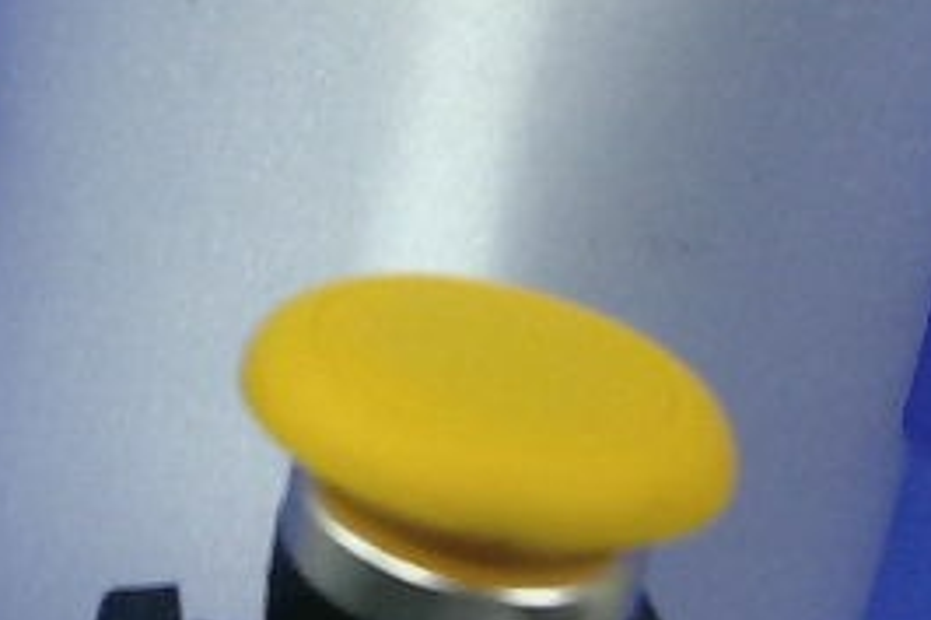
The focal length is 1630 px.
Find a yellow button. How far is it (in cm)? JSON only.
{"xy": [495, 429], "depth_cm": 12.9}
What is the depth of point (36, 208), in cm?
27.7
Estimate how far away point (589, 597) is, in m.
0.128
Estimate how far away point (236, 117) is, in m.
0.276
